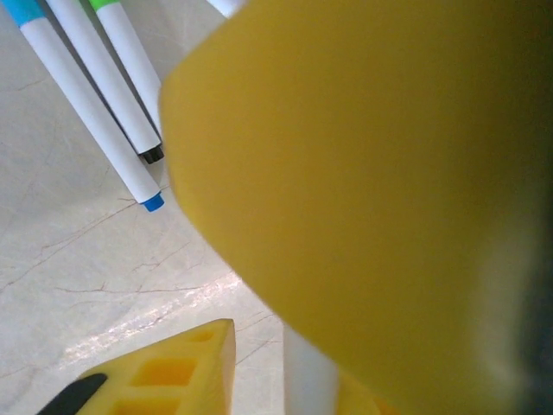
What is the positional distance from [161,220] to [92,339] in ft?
0.188

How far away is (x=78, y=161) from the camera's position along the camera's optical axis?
4.97 inches

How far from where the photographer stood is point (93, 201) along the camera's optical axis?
0.131 meters

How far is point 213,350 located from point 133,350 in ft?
0.325

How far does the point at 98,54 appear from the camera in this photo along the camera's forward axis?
0.116 meters

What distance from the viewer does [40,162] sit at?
12.1cm

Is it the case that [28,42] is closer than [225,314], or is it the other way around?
[28,42]

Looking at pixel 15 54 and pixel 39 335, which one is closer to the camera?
pixel 15 54

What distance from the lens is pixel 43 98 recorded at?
0.118 m

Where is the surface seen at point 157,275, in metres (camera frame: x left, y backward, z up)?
(0.050, -0.148, -0.029)

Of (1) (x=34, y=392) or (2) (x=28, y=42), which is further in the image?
(1) (x=34, y=392)

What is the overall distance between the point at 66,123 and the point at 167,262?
6.7 centimetres

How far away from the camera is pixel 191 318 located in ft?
0.524

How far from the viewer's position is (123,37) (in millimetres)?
120

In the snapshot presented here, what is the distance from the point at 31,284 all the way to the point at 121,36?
0.321 ft

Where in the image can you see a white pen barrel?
[308, 380]

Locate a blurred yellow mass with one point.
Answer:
[371, 173]

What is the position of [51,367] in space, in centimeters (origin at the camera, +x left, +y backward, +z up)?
(9.0, -13.7, -6.4)

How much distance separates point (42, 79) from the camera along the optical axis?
11.7cm
